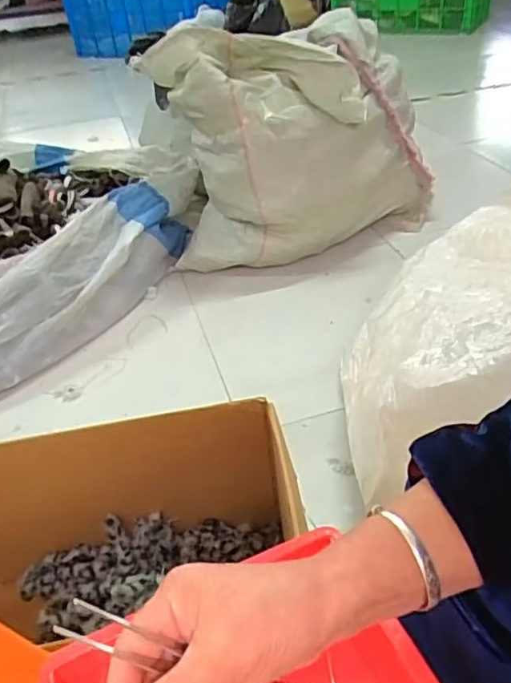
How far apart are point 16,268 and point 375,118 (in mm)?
941

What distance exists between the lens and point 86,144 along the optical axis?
2.561m

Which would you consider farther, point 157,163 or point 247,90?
point 157,163

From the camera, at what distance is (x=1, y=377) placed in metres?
1.296

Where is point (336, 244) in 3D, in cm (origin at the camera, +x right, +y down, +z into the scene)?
(22.2, -26.3, 162.8)

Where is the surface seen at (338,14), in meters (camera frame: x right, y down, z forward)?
(0.200, -0.788, 1.431)

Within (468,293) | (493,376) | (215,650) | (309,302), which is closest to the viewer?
(215,650)

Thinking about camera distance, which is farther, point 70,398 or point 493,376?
point 70,398

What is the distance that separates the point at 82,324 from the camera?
140.9cm

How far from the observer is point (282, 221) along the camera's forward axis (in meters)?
1.503

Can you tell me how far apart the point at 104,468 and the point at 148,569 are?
154 millimetres

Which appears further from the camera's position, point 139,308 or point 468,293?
point 139,308

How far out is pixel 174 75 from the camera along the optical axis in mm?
1394

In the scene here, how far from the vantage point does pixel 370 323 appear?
1035 millimetres

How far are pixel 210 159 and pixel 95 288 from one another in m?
0.410

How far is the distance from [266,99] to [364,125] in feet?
0.879

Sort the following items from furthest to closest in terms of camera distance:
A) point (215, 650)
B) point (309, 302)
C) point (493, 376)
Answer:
1. point (309, 302)
2. point (493, 376)
3. point (215, 650)

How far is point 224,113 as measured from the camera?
4.452ft

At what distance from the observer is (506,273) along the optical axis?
1.024m

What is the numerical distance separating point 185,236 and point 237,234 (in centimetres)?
23.5

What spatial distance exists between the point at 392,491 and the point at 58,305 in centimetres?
86.5

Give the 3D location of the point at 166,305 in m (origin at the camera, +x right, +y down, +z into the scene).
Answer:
(-0.221, -0.090, 1.512)

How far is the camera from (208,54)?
53.08 inches
